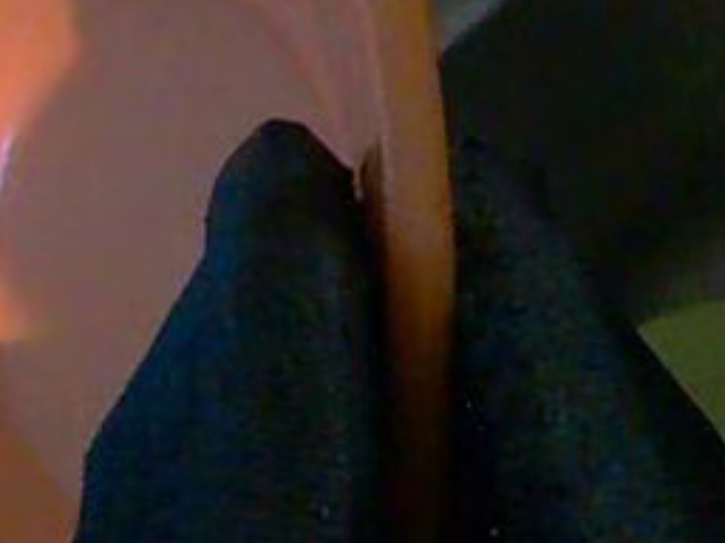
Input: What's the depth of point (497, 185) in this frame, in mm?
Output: 76 mm
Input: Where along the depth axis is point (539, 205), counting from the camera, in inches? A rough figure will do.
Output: 3 in
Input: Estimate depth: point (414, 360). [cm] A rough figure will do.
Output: 7 cm
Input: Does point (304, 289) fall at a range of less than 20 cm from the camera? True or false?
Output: True
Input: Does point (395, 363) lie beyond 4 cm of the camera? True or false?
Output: True
